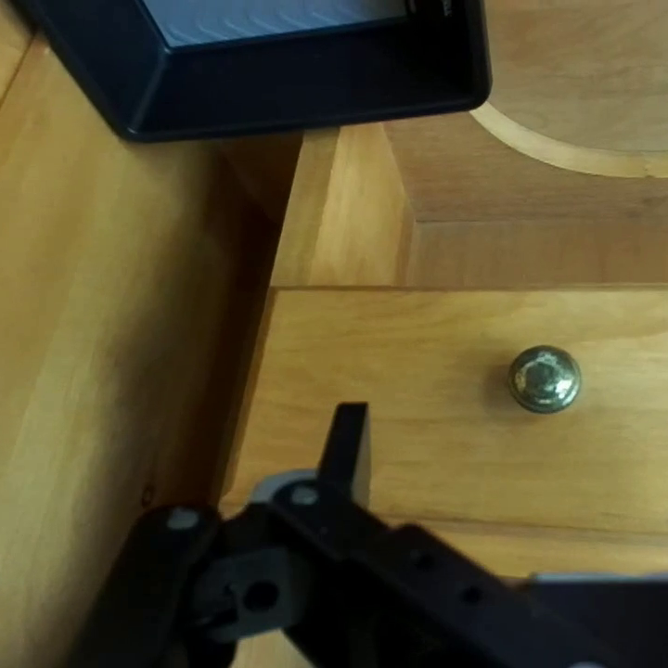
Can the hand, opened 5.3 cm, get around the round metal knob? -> Yep
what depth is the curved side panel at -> 26.2 cm or so.
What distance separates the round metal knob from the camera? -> It's 20.6 cm away.
